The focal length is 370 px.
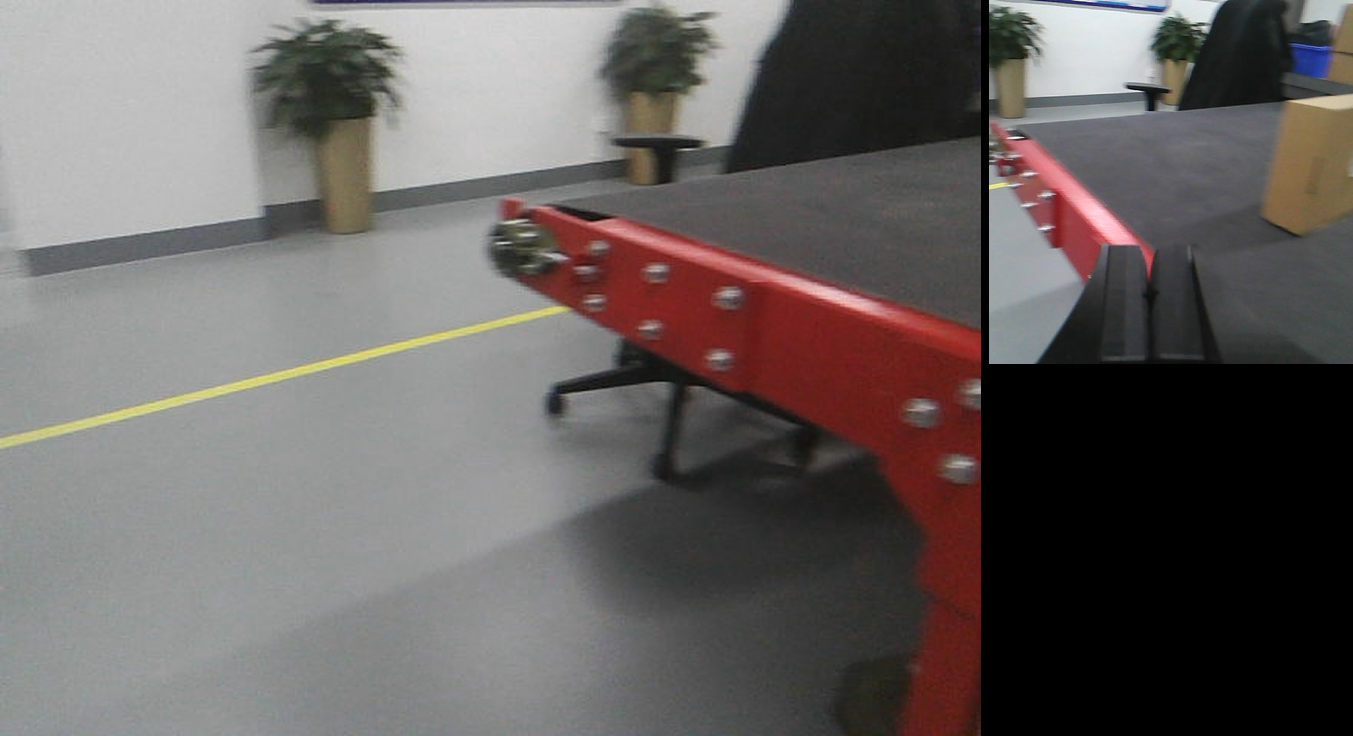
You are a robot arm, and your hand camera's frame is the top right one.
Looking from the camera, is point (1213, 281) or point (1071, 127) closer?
point (1213, 281)

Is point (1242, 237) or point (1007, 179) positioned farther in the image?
point (1007, 179)

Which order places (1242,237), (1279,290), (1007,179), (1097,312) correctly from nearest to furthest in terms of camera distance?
(1097,312) < (1279,290) < (1242,237) < (1007,179)

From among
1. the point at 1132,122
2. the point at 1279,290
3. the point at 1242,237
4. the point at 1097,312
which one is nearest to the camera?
the point at 1097,312

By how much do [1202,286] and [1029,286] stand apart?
4.841 feet

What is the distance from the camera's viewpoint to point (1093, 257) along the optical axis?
445mm

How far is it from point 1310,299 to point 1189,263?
0.32 m

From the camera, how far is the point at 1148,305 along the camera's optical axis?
0.09 metres

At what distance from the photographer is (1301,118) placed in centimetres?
44.7

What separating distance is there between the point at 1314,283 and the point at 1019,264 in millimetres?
1375

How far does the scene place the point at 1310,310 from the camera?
370mm

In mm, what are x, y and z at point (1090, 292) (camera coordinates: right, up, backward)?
(-20, -27, -93)

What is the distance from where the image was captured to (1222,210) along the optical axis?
1.797 ft

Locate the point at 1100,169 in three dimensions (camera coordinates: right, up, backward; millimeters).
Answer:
(-122, 23, -641)

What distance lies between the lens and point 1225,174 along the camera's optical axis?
27.00 inches

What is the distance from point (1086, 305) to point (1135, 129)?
81.3 centimetres

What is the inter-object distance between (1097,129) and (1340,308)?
0.62m

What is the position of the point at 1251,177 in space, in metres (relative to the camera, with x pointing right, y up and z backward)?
(0.141, 0.009, -0.681)

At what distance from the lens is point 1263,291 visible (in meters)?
0.39

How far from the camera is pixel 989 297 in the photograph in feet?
4.41

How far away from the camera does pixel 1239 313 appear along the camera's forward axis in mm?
84

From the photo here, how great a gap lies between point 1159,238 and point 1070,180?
7.76 inches

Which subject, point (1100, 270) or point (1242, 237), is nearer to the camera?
point (1100, 270)
